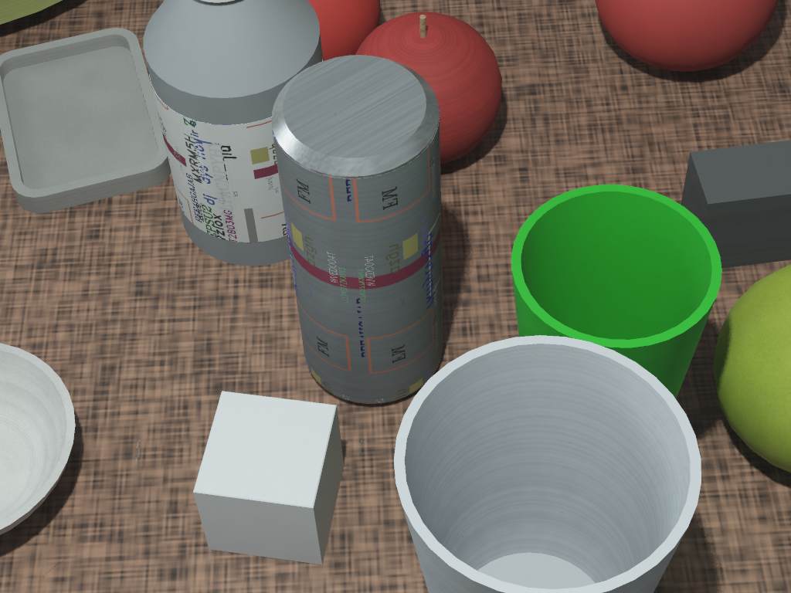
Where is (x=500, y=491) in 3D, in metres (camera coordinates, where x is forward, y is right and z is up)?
(0.489, 0.034, -0.064)

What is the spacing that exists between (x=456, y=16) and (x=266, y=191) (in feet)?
0.549

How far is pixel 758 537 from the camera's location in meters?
0.521

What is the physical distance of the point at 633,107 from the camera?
0.649 meters

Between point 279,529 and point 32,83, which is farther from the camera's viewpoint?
point 32,83

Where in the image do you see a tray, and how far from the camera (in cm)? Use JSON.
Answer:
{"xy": [79, 120], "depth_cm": 65.1}

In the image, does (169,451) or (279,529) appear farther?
(169,451)

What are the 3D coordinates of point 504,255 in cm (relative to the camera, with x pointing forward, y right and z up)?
(60.2, 4.4, 1.7)

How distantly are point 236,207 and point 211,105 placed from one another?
5.5 cm

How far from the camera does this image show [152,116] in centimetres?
64.1

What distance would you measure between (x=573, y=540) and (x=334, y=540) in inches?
3.33

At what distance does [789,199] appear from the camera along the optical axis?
1.853ft

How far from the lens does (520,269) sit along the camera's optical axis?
0.465 meters

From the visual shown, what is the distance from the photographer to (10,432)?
55.3cm

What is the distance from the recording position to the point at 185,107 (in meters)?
0.537

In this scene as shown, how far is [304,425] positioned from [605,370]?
4.60 inches

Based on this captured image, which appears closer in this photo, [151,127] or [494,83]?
[494,83]

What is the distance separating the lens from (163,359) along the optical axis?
576 millimetres

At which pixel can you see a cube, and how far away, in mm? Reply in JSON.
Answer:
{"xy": [270, 477], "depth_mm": 496}
